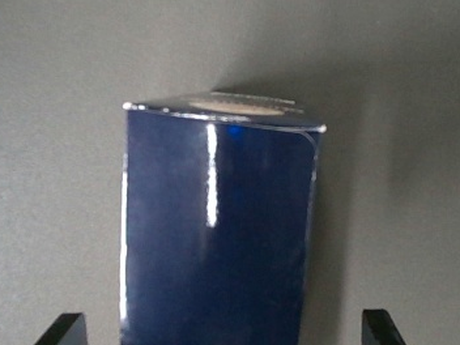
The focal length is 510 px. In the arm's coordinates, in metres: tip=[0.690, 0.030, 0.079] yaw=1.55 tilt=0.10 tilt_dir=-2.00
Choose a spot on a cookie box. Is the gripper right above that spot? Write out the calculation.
Cookie box: at (214, 276)
Spot straight below the gripper: (219, 314)
Error right in the picture ≈ 0.009 m
Error up in the picture ≈ 0.035 m
Picture right, in the arm's axes = (cos(yaw), sin(yaw)) = (cos(1.55), sin(1.55)) = (0.021, 1.000)
Picture up, in the arm's axes = (-sin(yaw), cos(yaw)) = (-1.000, 0.021)
Move = error right · picture right + error up · picture up = 0.009 · (0.021, 1.000) + 0.035 · (-1.000, 0.021) = (-0.035, 0.010) m
New position = tip + move = (0.690, 0.030) + (-0.035, 0.010) = (0.655, 0.040) m
Length of the move = √((-0.035)² + 0.010²) = 0.036 m
Lined up (within 0.02 m)? 0.036 ≥ 0.02, so no
